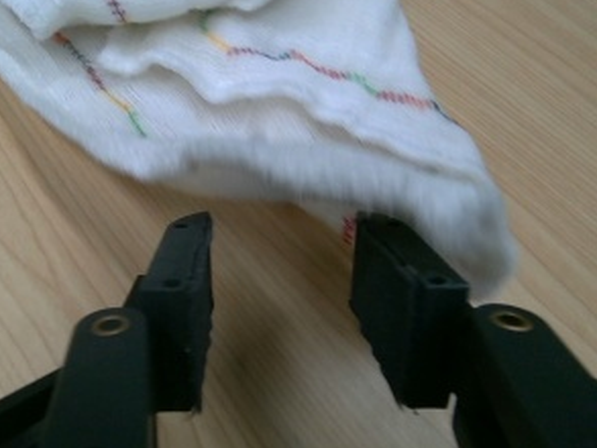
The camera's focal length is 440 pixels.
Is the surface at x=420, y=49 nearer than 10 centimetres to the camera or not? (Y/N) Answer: N
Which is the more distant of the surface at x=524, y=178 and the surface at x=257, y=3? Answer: the surface at x=524, y=178
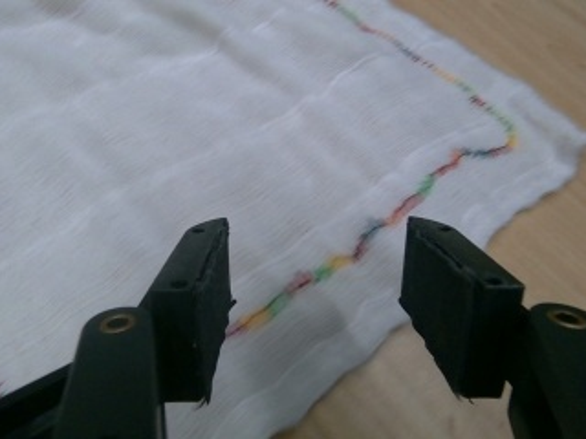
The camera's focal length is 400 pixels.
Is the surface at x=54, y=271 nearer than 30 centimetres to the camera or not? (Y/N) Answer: Y
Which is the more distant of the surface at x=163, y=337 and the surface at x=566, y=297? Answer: the surface at x=566, y=297
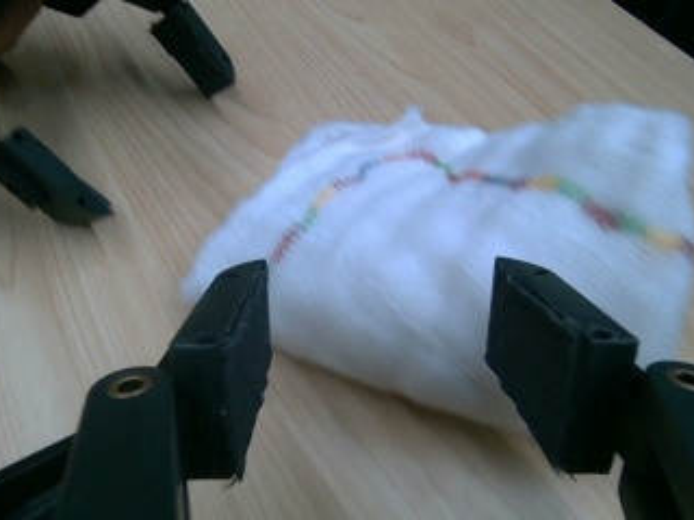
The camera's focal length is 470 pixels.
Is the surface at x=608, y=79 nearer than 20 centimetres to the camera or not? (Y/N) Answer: N
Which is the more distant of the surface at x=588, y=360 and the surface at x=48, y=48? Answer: the surface at x=48, y=48
